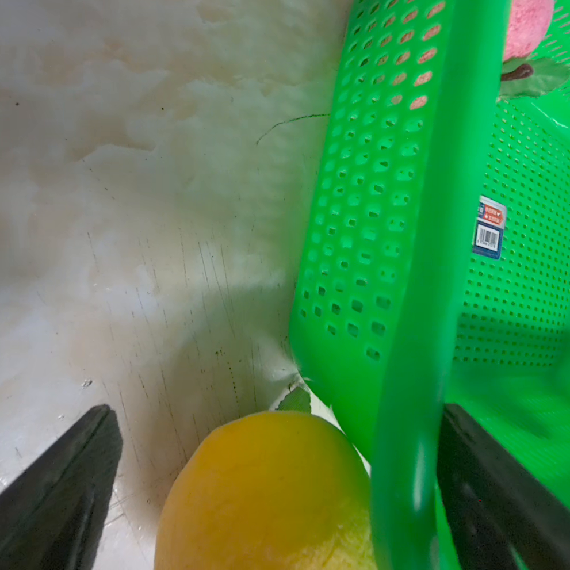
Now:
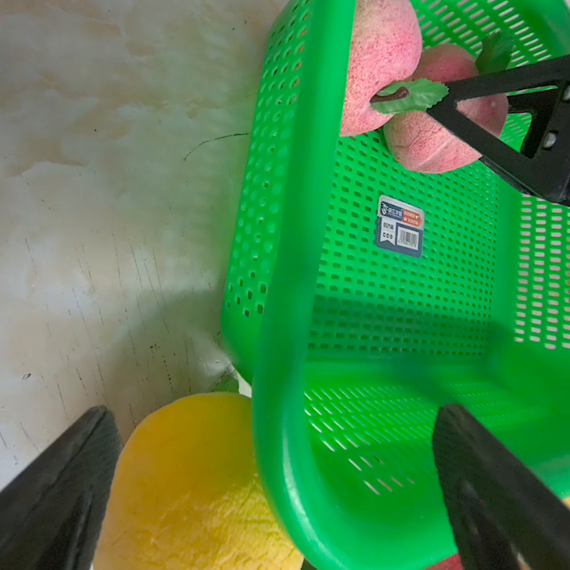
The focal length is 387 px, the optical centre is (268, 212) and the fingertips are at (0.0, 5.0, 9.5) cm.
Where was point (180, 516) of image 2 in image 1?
[250, 563]
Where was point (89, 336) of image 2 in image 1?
[153, 340]
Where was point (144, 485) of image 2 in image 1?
[210, 515]
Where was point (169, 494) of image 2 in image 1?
[240, 533]
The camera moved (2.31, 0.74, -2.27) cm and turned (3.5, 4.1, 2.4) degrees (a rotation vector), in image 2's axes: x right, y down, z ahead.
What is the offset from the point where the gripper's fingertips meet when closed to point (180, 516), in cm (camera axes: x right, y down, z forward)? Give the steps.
Same point in image 1: (250, 563)
Lens distortion: small
With the camera's turn undone = (250, 563) rotated by (-3.5, -4.1, -2.4) degrees = (236, 612)
Shift in y = 612 - 516 = 96 px
Pixels from centre = 612 - 212 = 400 px
Depth = (focal length × move down - pixels from centre × move ahead) / shift = (387 × 0.74 - 400 × (-2.27)) / 96 = (286.38 - (-908)) / 96 = 1194.38 / 96 = 12.4 cm
Right of the camera ≈ -2.8 cm
Down from the camera ≈ 9.2 cm
From the fingertips = (right, down, depth) - fingertips = (-2.8, 9.2, 12.4) - (0.0, 5.0, 9.5) = (-2.8, 4.2, 2.9) cm
Would closing now pinch that exact spot? no
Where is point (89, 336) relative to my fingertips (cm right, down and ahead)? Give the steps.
Same point in image 1: (153, 340)
Lens distortion: small
With the camera's turn undone = (153, 340) rotated by (-3.5, -4.1, -2.4) degrees = (125, 376)
Shift in y = 376 - 336 = 40 px
Pixels from centre = 376 - 212 = 164 px
Depth = (focal length × move down - pixels from centre × move ahead) / shift = (387 × 0.74 - 164 × (-2.27)) / 40 = (286.38 - (-372.28)) / 40 = 658.66 / 40 = 16.5 cm
Right of the camera ≈ -7.6 cm
Down from the camera ≈ 4.9 cm
From the fingertips = (right, down, depth) - fingertips = (-7.6, 4.9, 16.5) - (0.0, 5.0, 9.5) = (-7.6, -0.1, 7.0) cm
Would closing now pinch that exact spot? no
